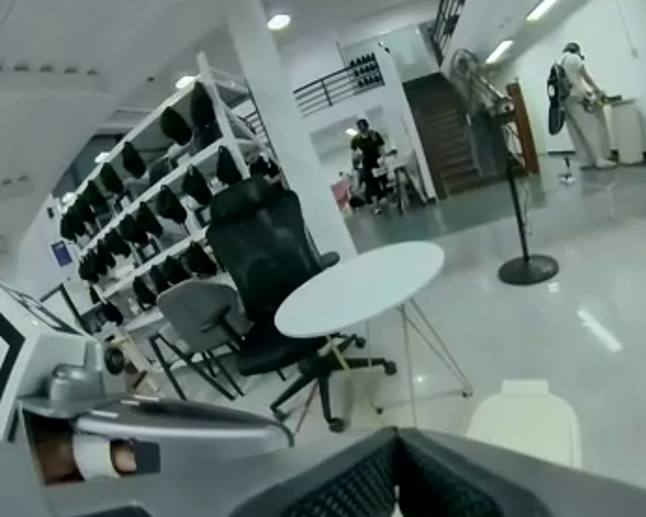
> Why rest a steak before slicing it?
Resting helps the meat hold on to more of its juices when you cut it.
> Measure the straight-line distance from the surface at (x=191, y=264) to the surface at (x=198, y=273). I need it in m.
0.08 m.
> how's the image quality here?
Well lit but soft, with wide-angle distortion
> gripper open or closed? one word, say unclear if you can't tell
Unclear
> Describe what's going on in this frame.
It's a tilted view of a bright indoor workspace with a glossy floor, a round white table and a black mesh office chair in the middle. White shelves on the left hold rows of dark hanging items, and a black pedestal fan stands on the right. Two people are in the background, near a staircase and a counter.
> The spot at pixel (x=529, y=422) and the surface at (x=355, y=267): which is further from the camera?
The surface at (x=355, y=267).
